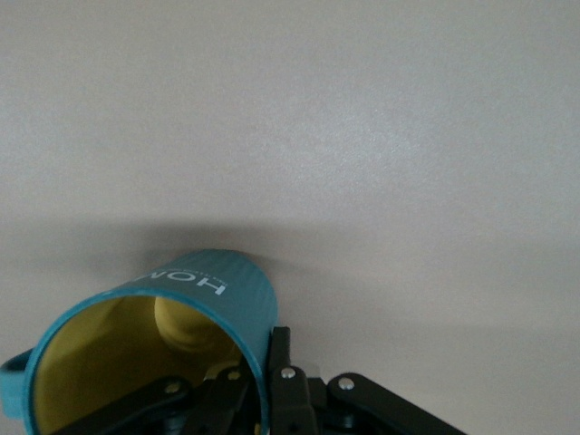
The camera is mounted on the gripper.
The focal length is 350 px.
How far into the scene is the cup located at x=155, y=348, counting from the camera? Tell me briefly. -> That's 0.189 m.
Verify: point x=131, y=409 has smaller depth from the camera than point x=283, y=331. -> yes
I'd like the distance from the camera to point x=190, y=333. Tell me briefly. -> Its depth is about 0.196 m.
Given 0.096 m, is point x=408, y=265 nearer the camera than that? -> no
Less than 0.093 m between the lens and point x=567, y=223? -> no
